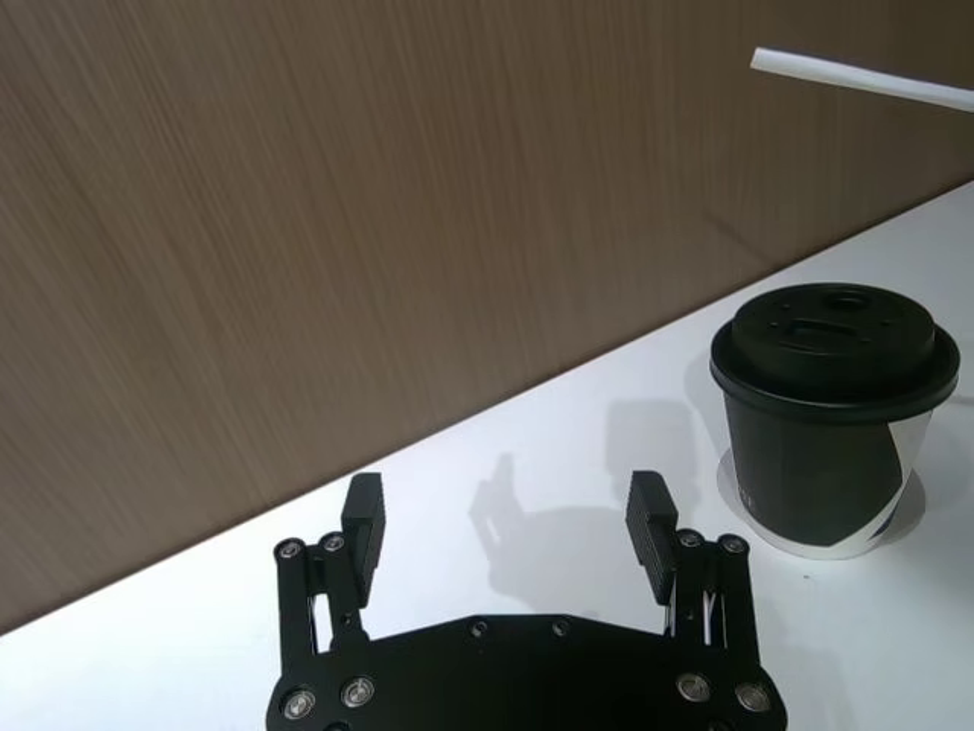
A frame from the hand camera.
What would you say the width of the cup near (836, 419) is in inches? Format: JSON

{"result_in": 3.4}

